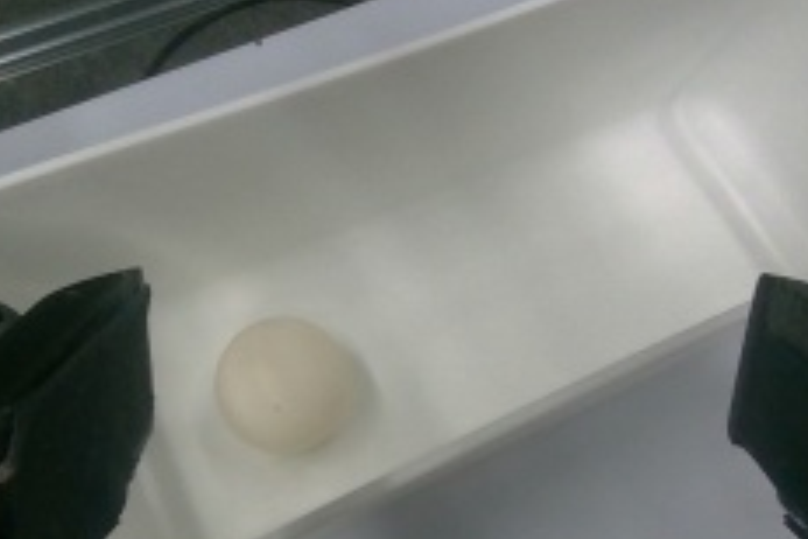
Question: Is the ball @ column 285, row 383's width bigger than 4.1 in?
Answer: no

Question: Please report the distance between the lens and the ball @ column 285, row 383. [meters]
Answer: approximately 0.247 m

